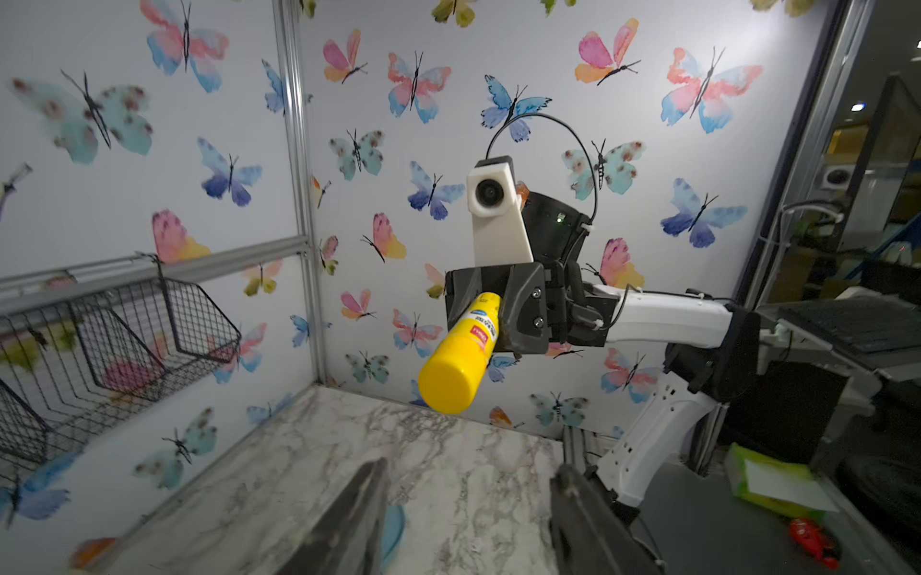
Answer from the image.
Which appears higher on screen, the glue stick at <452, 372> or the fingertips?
The glue stick at <452, 372>.
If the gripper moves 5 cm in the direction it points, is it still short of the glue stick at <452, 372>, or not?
No.
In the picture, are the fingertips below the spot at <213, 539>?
No.
